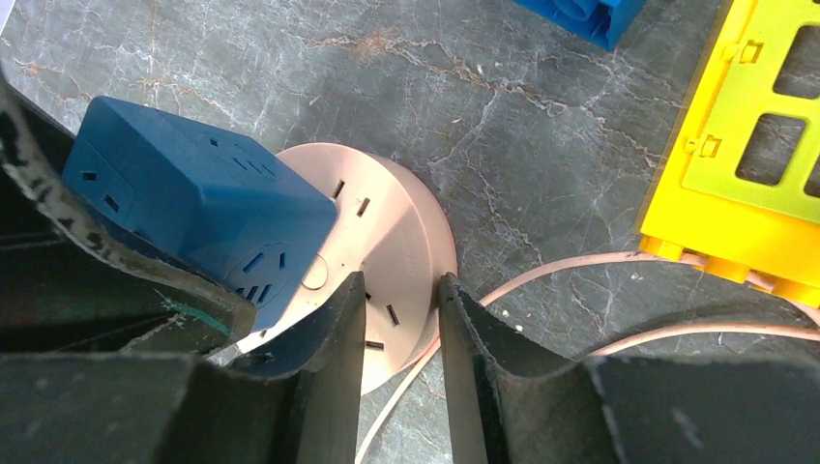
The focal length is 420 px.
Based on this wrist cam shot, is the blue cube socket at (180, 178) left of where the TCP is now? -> yes
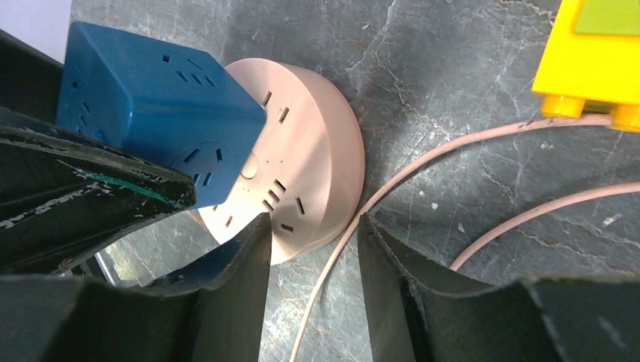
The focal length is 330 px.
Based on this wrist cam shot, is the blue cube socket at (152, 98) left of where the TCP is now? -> yes
